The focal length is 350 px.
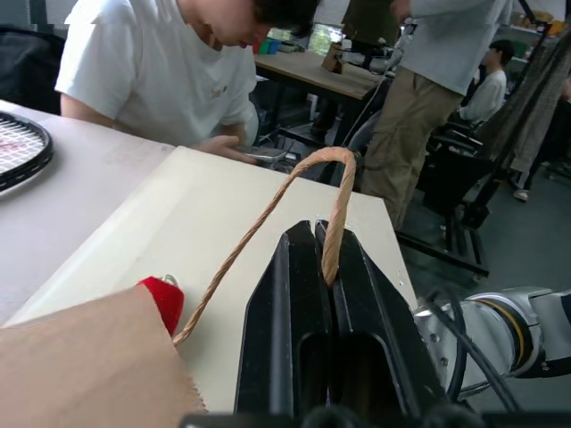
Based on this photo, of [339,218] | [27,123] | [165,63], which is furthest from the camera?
[165,63]

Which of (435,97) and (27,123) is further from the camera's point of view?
(435,97)

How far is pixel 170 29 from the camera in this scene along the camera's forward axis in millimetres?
670

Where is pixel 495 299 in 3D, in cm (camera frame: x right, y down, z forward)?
(18.6, 7.5, 30.5)

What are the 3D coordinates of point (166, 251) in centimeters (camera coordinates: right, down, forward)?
(-13.3, 4.2, 39.0)

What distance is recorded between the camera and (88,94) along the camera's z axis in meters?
0.618

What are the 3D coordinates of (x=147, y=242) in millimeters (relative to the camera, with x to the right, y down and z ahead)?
(-157, 31, 397)

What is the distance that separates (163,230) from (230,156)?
1.275 feet

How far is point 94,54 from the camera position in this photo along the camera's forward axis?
608 mm

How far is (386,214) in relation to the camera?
23.15 inches

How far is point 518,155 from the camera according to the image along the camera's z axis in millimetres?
1543

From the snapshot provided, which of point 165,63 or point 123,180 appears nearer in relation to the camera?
point 123,180

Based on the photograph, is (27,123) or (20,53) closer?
(27,123)

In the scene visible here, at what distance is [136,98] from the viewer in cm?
69.9

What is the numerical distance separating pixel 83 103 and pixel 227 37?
300 mm

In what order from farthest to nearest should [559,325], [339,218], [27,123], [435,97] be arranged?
[435,97], [27,123], [559,325], [339,218]

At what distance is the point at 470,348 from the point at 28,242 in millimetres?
405

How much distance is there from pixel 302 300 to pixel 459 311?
9.51 inches

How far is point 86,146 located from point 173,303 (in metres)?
0.396

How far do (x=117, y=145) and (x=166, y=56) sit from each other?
233 millimetres

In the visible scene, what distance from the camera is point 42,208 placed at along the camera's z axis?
1.311 feet

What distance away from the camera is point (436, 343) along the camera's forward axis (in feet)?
0.834

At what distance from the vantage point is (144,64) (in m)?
0.669
